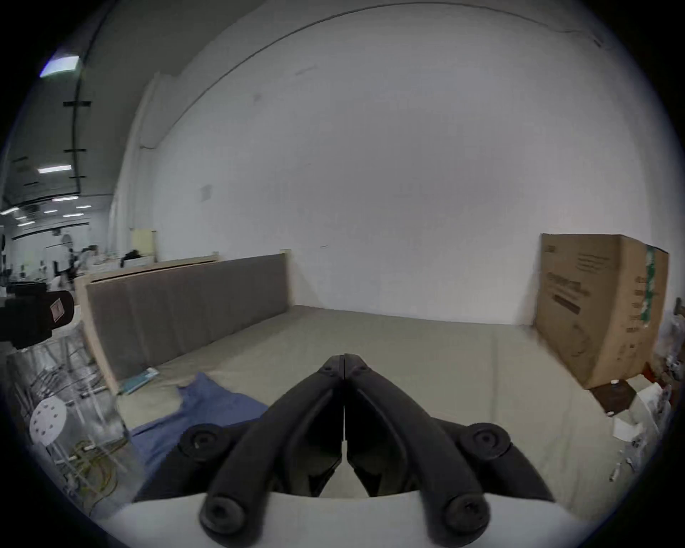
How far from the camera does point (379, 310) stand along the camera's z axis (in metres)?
1.149

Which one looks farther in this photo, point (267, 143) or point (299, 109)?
point (267, 143)

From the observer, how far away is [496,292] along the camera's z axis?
0.861 meters

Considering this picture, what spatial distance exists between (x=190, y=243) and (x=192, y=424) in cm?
228.8

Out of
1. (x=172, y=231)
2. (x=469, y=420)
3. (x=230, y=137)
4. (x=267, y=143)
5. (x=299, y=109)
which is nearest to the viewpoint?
(x=469, y=420)

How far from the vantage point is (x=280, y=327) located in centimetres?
97.1

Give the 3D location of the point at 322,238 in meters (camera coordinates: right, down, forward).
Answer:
(-0.124, -0.222, 1.225)

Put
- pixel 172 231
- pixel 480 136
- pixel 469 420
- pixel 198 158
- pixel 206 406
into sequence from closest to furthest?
pixel 469 420
pixel 206 406
pixel 480 136
pixel 198 158
pixel 172 231

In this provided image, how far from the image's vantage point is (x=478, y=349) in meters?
0.660

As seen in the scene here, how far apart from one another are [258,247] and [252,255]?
101 mm

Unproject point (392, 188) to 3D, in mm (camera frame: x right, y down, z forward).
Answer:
(270, -461, 1006)

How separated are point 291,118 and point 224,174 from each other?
0.830 m

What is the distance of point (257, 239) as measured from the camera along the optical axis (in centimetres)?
145.3

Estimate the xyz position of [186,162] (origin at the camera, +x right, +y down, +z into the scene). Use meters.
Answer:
(-2.016, -1.453, 1.844)

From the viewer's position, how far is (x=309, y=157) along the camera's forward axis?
116.9cm

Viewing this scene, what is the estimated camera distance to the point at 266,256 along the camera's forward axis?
112.6 cm

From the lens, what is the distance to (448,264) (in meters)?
0.954

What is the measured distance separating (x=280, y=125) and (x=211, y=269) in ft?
3.880

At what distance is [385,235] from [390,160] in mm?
427

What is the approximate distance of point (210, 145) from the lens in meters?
1.593

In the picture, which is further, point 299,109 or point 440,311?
point 299,109

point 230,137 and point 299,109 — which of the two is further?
point 230,137

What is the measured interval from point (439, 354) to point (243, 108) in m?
2.392
